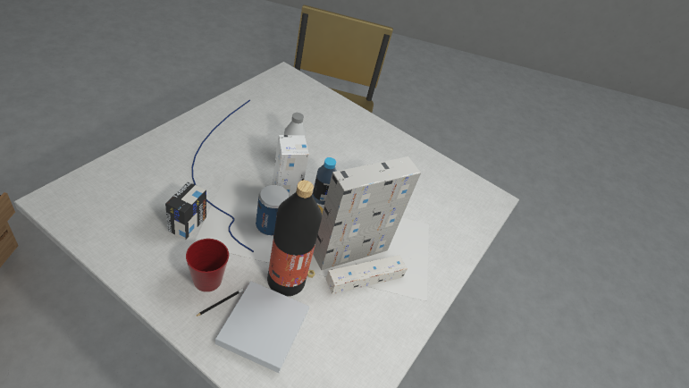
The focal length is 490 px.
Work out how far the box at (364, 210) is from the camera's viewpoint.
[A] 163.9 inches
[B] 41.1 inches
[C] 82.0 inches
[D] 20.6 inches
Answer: [B] 41.1 inches
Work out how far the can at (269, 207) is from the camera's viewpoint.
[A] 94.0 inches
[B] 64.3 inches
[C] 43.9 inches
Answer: [C] 43.9 inches
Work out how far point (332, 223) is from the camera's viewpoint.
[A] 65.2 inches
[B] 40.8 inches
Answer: [B] 40.8 inches
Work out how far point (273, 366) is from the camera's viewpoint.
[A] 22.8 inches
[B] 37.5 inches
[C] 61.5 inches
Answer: [B] 37.5 inches
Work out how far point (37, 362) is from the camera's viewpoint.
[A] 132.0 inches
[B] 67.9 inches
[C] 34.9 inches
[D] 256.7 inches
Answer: [B] 67.9 inches
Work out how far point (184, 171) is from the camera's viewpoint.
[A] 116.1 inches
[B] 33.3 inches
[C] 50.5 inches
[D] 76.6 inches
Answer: [C] 50.5 inches
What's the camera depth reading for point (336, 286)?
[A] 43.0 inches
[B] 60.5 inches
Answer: [A] 43.0 inches
